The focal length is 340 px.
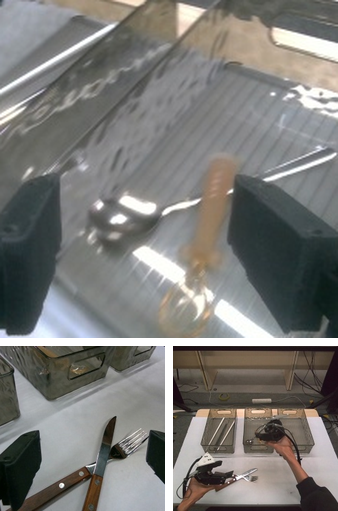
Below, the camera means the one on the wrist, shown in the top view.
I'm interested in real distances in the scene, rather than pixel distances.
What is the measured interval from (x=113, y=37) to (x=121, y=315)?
199 mm

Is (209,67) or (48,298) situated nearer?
(48,298)

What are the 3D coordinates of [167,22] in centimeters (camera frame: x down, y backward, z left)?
(-13.3, -31.1, 0.2)

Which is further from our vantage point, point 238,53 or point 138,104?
point 238,53

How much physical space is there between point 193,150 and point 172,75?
6.2cm

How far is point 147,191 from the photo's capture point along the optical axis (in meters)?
0.257

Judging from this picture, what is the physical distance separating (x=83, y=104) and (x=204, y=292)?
0.162 m

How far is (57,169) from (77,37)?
251 mm

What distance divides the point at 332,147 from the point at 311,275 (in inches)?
8.78

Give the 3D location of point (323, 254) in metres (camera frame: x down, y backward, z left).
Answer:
(0.018, -0.074, -0.031)

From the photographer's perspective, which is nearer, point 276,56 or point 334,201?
point 334,201

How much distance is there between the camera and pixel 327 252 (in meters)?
0.075

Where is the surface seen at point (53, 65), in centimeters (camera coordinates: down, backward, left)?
(-11.3, -35.2, 12.6)

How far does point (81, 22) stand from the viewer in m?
0.397

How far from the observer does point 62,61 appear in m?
0.355

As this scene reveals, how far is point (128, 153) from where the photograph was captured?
0.250 meters

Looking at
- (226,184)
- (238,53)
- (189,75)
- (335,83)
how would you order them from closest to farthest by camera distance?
1. (226,184)
2. (189,75)
3. (335,83)
4. (238,53)

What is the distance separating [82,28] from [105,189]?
0.239m

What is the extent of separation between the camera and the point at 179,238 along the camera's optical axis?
235mm

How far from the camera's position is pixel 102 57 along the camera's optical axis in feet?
0.834

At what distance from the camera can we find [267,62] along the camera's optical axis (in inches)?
12.53

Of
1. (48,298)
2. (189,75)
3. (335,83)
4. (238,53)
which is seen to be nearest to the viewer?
(48,298)

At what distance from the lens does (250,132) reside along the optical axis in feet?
0.941
